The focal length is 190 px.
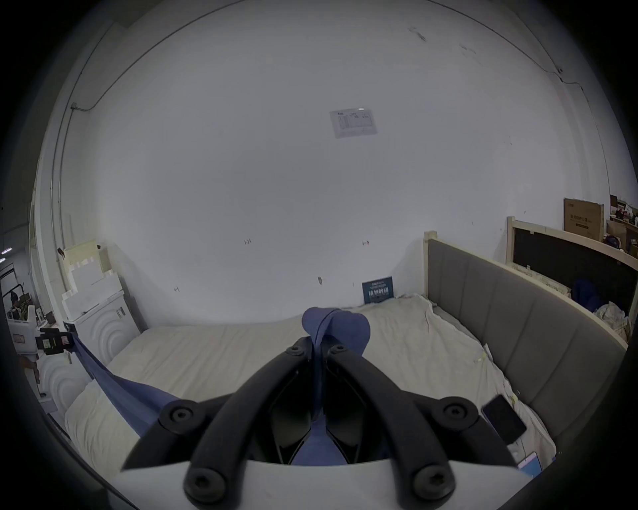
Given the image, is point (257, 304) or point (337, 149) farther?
point (257, 304)

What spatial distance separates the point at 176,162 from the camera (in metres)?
0.838

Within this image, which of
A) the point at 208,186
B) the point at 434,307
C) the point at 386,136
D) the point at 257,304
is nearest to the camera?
the point at 434,307

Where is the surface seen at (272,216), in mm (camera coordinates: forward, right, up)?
(932, -240, 200)

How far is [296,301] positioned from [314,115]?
1020 mm

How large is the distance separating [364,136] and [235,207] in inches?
30.26

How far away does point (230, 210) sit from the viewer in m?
0.920

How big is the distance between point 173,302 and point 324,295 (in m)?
1.076

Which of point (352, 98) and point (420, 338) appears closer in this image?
point (420, 338)

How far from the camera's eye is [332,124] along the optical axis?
2.668 feet

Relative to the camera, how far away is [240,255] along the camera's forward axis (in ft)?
3.216

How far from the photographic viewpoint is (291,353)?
0.083m

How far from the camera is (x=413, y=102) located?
753 millimetres

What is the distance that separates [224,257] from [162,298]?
0.700m

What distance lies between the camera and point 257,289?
102.6cm

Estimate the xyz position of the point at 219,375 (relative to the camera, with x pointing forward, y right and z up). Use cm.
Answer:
(61.7, -42.0, -50.1)

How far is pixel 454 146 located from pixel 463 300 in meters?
0.888

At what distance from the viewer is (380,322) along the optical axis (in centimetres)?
80.4

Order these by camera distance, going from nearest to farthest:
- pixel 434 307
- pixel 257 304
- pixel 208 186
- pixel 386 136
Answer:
pixel 434 307 → pixel 386 136 → pixel 208 186 → pixel 257 304

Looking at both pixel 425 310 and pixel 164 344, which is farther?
pixel 164 344

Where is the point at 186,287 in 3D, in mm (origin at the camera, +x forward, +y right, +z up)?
(1034, -872, -211)

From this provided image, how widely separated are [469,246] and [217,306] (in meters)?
1.644

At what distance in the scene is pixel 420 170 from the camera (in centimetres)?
86.1
